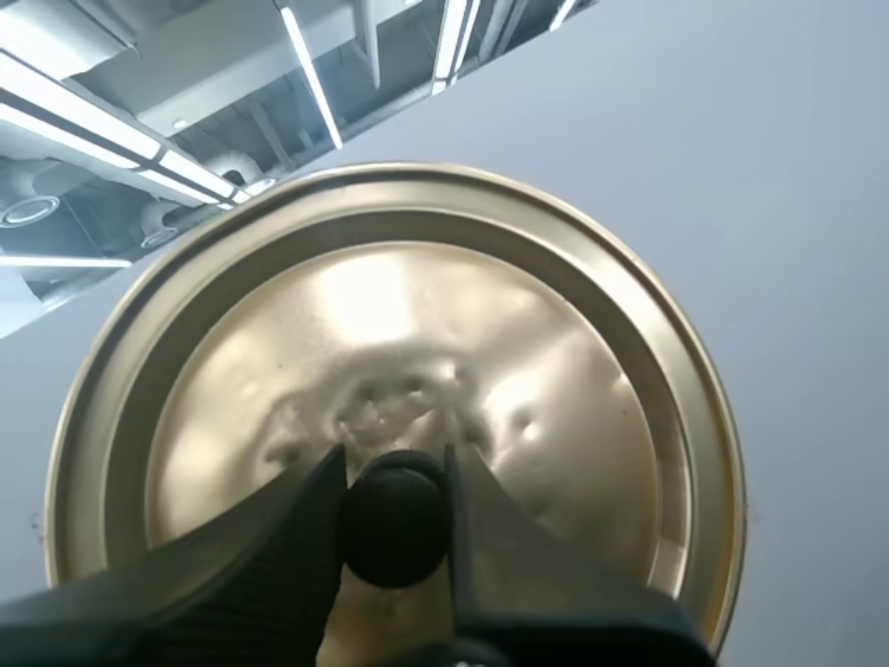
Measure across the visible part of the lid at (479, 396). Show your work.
Real size ≈ 16.6 cm
Endpoints: (90, 357), (731, 422)
Apparent size = sqrt((731 - 90)^2 + (422 - 357)^2) = 644 px
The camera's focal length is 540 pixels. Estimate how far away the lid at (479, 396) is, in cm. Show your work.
Distance = focal length * real size / apparent size = 540 * 16.6 / 644 = 13.9 cm
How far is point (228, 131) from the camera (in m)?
3.335
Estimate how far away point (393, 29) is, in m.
3.080
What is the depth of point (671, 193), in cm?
34.0
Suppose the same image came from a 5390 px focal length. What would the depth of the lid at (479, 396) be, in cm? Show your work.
Distance = focal length * real size / apparent size = 5390 * 16.6 / 644 = 138.9 cm
